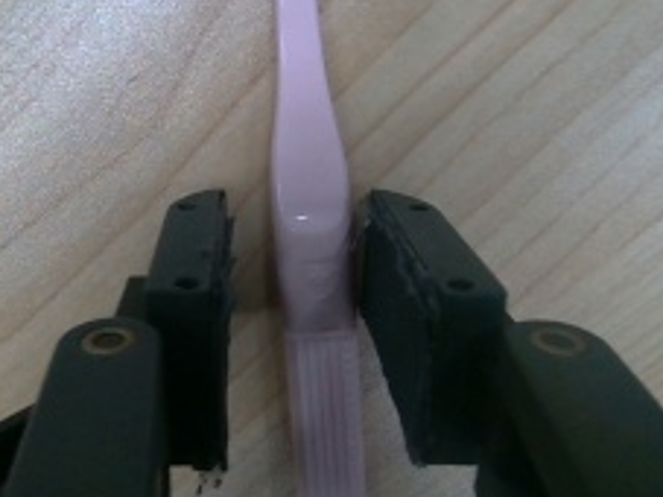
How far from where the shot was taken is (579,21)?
0.11 metres

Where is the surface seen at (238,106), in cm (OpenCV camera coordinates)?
(-1.5, -2.3, 10.3)

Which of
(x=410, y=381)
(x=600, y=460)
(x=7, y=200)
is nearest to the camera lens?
(x=600, y=460)

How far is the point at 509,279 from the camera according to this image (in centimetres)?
11.8

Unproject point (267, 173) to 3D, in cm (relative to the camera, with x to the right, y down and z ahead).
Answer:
(-1.1, -1.2, 10.6)

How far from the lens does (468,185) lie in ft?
0.37

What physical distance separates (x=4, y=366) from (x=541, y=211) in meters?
0.10

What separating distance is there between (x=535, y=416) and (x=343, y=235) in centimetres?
3.8

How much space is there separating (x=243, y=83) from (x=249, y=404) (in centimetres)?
5.8

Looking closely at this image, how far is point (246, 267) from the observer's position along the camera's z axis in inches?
4.34

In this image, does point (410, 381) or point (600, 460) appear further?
point (410, 381)

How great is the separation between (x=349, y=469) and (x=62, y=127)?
7.8 cm

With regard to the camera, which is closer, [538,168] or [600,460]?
[600,460]

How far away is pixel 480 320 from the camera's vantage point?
0.07 metres

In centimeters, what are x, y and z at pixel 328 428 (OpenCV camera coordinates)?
(-0.1, 3.2, 11.3)

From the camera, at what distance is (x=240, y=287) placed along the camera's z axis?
0.11 metres

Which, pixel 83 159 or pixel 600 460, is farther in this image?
pixel 83 159

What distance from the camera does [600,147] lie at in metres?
0.11

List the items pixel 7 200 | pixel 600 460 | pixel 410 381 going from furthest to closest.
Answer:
pixel 7 200, pixel 410 381, pixel 600 460

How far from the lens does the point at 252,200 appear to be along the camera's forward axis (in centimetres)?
10.7

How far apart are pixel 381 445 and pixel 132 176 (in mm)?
69

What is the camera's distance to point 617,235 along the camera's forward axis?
118 mm
